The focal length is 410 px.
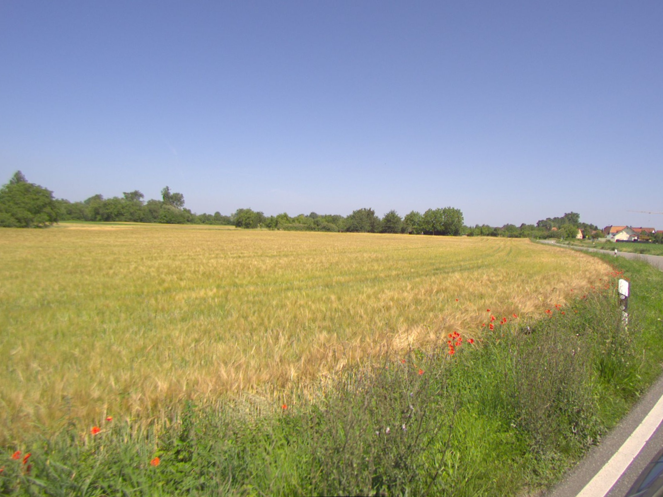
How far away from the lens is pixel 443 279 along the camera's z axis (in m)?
13.6

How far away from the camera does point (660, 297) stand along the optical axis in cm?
855

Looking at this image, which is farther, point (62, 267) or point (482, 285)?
point (62, 267)

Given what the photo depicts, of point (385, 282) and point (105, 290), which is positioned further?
point (385, 282)

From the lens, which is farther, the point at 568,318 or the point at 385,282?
the point at 385,282

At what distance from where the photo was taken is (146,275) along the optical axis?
13.4 metres

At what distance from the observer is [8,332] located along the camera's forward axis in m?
6.82

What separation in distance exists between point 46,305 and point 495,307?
9796 mm

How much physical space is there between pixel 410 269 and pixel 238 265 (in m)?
7.35

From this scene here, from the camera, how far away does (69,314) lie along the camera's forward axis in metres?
8.14

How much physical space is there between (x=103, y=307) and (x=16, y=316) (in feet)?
4.91

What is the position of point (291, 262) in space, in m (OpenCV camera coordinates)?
(-1.86, 0.62, 19.39)

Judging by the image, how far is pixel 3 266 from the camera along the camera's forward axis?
16.4 m

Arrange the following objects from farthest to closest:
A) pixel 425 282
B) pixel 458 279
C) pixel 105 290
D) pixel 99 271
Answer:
1. pixel 99 271
2. pixel 458 279
3. pixel 425 282
4. pixel 105 290

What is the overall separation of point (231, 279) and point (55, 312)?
18.4 feet

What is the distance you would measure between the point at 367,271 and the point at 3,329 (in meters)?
12.6

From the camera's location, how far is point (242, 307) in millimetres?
8748

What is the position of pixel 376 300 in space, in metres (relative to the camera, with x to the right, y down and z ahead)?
(1.08, 1.20, 9.77)

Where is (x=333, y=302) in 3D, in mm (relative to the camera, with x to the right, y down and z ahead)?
(62, 1164, 9267)

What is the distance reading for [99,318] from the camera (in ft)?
26.0

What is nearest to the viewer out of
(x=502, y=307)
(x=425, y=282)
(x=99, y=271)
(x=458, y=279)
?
(x=502, y=307)

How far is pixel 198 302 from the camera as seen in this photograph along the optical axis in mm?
9614

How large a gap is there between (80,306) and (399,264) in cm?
1378
